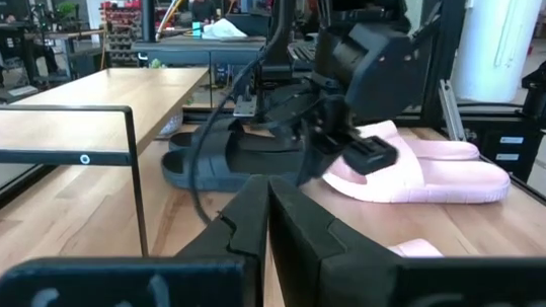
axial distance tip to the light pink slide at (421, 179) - 305mm
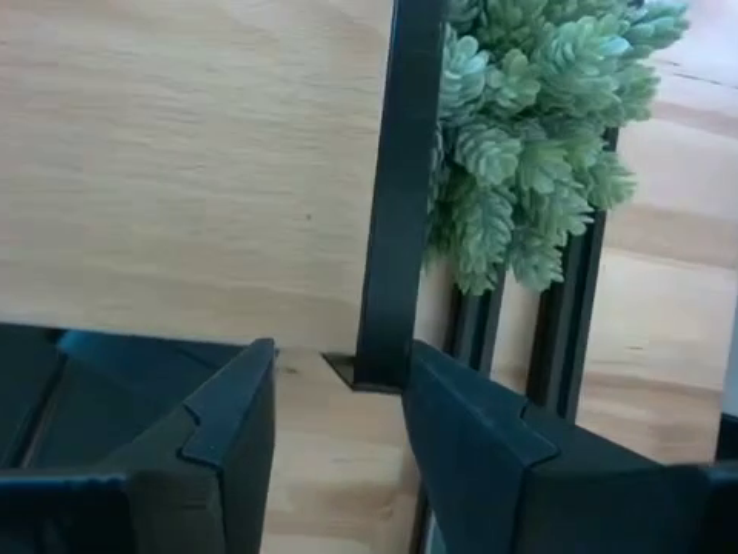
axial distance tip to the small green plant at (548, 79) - 75mm
